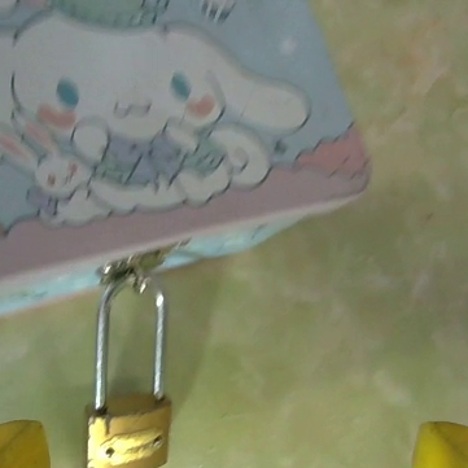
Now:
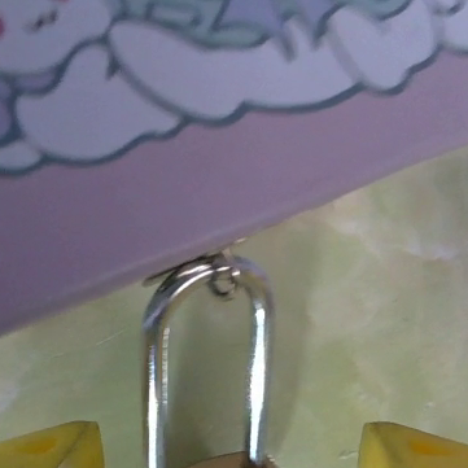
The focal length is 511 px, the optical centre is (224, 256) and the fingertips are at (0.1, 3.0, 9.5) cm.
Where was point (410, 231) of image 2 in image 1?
[287, 281]
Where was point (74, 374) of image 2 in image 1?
[62, 342]
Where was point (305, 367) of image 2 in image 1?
[203, 358]
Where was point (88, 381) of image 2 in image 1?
[68, 347]
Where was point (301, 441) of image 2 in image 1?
[197, 402]
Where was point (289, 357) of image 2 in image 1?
[193, 350]
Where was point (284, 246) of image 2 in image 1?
[197, 282]
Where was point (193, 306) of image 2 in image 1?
[135, 311]
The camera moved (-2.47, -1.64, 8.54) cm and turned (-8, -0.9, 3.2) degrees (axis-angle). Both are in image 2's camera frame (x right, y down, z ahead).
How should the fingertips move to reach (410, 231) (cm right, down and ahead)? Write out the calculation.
Match in image 1: (287, 281)
Lens distortion: small
Corrected for the turn = (287, 281) rotated by (8, 0.9, -3.2) degrees = (295, 206)
Disparity in x = 295 − 410 = -115 px
Pixels from centre = 295 − 224 = 71 px
Depth = (focal length × move right − pixels from centre × move ahead) ÷ disparity = (511 × (-2.47) − 71 × 8.54) ÷ (-115) = (-1262.17 − 606.34) ÷ (-115) = -1868.51 ÷ (-115) = 16.2 cm
Right of the camera = (x − centre x) × depth ÷ focal length = (410 − 224) × 16.2 ÷ 511 = 5.9 cm
Down from the camera = (y − centre y) × depth ÷ focal length = (231 − 256) × 16.2 ÷ 511 = -0.8 cm
From the fingertips = (right, down, depth) − fingertips = (5.9, -0.8, 16.2) − (0.1, 3.0, 9.5) = (5.8, -3.8, 6.7) cm
Between the fingers? no
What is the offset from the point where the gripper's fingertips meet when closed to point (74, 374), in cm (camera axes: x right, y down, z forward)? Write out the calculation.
Match in image 1: (62, 342)
Lens distortion: small
Corrected for the turn = (62, 342) rotated by (8, 0.9, -3.2) degrees = (76, 278)
Disparity in y = 278 − 374 = -96 px
Pixels from centre = 278 − 256 = 22 px
Depth = (focal length × move down − pixels from centre × move ahead) ÷ disparity = (511 × (-1.64) − 22 × 8.54) ÷ (-96) = (-838.04 − 187.88) ÷ (-96) = -1025.92 ÷ (-96) = 10.7 cm
Right of the camera = (x − centre x) × depth ÷ focal length = (74 − 224) × 10.7 ÷ 511 = -3.1 cm
Down from the camera = (y − centre y) × depth ÷ focal length = (374 − 256) × 10.7 ÷ 511 = 2.5 cm
From the fingertips = (right, down, depth) − fingertips = (-3.1, 2.5, 10.7) − (0.1, 3.0, 9.5) = (-3.2, -0.5, 1.2) cm
Between the fingers? maybe
